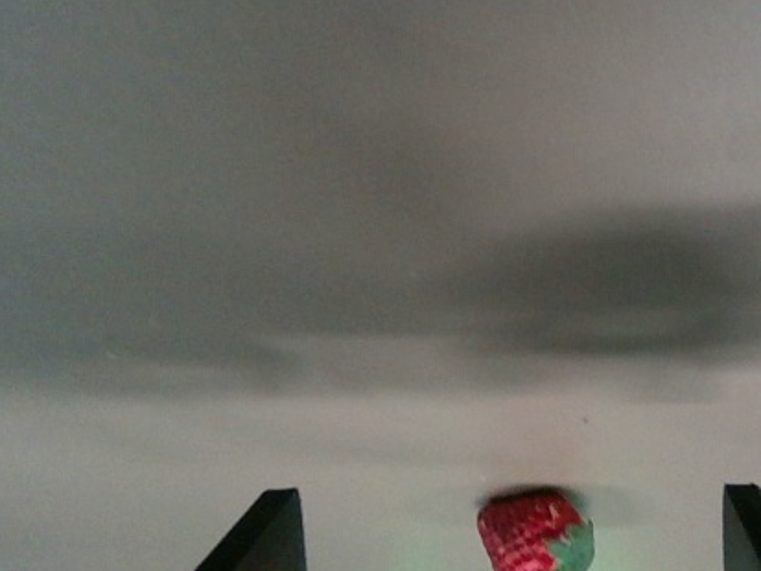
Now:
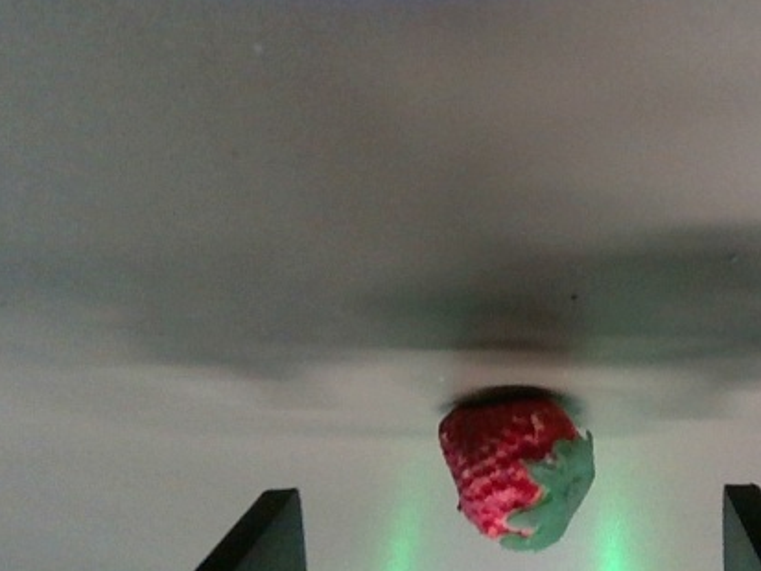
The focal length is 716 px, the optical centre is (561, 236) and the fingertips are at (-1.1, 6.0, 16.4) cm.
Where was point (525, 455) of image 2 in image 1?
[545, 535]
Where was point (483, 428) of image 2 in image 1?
[513, 516]
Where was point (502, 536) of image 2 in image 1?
out of view
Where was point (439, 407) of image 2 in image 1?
[475, 502]
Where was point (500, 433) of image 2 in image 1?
[526, 519]
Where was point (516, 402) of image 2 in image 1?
[538, 496]
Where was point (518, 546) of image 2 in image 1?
out of view
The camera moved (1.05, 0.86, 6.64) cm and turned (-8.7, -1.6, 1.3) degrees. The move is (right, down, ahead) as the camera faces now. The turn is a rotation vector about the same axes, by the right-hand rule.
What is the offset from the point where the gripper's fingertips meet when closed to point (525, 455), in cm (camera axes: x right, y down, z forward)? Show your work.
In image 1: (545, 535)
Lens distortion: small
With the camera's turn undone = (545, 535) rotated by (8.7, 1.6, -1.3) degrees = (571, 414)
Shift in x = 571 - 525 = 46 px
Pixels from centre = 571 - 561 = 10 px
Depth = (focal length * move right - pixels from centre * move ahead) / shift = (716 * 1.05 - 10 * 6.64) / 46 = (751.8 - 66.4) / 46 = 685.4 / 46 = 14.9 cm
Right of the camera = (x - centre x) * depth / focal length = (525 - 561) * 14.9 / 716 = -0.7 cm
Down from the camera = (y - centre y) * depth / focal length = (455 - 236) * 14.9 / 716 = 4.6 cm
From the fingertips = (right, down, depth) - fingertips = (-0.7, 4.6, 14.9) - (-1.1, 6.0, 16.4) = (0.4, -1.4, -1.5) cm
Would closing now pinch that exact spot? maybe
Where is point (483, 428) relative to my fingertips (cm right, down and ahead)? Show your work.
In image 1: (513, 516)
Lens distortion: small
With the camera's turn undone = (513, 516) rotated by (8.7, 1.6, -1.3) degrees = (540, 397)
Shift in x = 540 - 483 = 57 px
Pixels from centre = 540 - 561 = -21 px
Depth = (focal length * move right - pixels from centre * move ahead) / shift = (716 * 1.05 - (-21) * 6.64) / 57 = (751.8 - (-139.44)) / 57 = 891.24 / 57 = 15.6 cm
Right of the camera = (x - centre x) * depth / focal length = (483 - 561) * 15.6 / 716 = -1.7 cm
Down from the camera = (y - centre y) * depth / focal length = (428 - 236) * 15.6 / 716 = 4.2 cm
From the fingertips = (right, down, depth) - fingertips = (-1.7, 4.2, 15.6) - (-1.1, 6.0, 16.4) = (-0.6, -1.8, -0.8) cm
Would closing now pinch that exact spot? no
